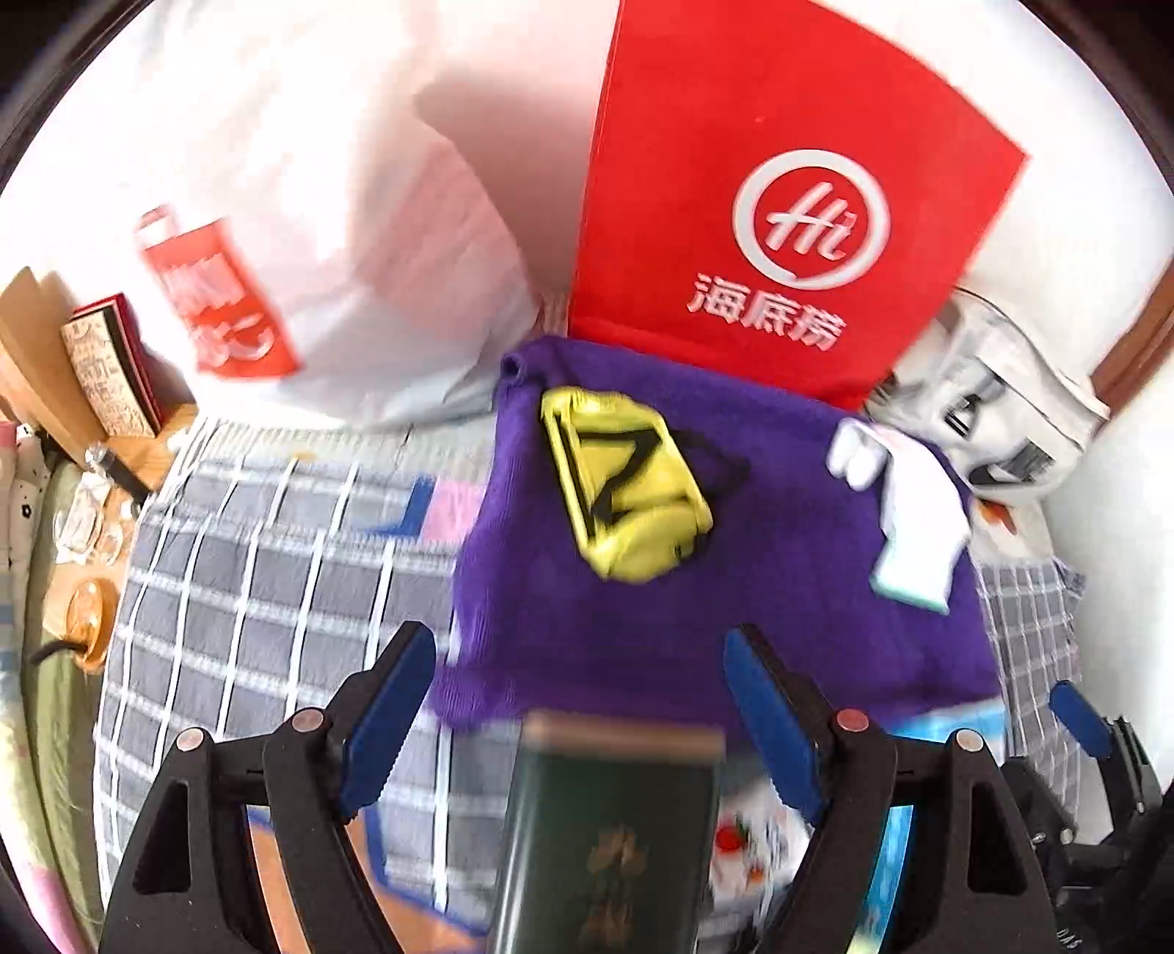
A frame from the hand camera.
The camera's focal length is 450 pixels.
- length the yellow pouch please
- 0.104 meters
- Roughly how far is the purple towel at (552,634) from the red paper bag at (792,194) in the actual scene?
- 0.243 meters
